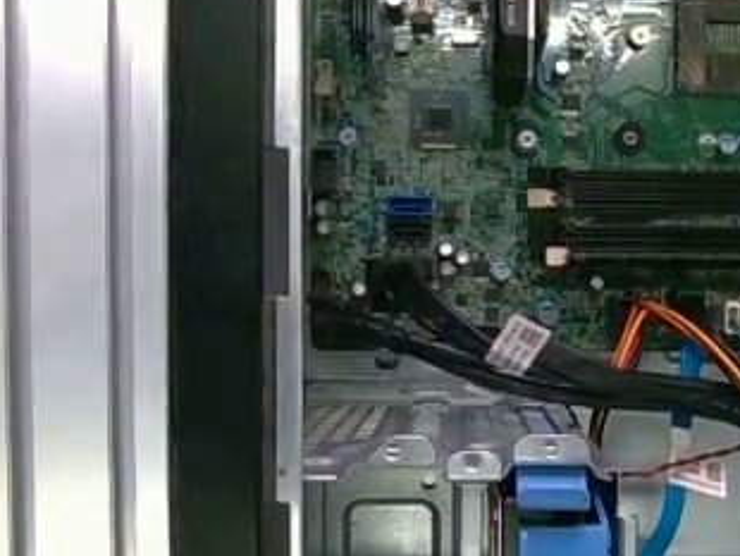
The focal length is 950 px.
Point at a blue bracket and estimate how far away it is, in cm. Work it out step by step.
Location: (566, 526)
Edge pixels: (519, 552), (609, 552)
Apparent span = 609 - 519 = 90 px
Real span ≈ 2.1 cm
Depth = focal length · real span / apparent span = 950 · 2.1 / 90 = 22.2 cm
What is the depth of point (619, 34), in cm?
35.6
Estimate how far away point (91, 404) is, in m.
0.37
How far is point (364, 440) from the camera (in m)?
0.25
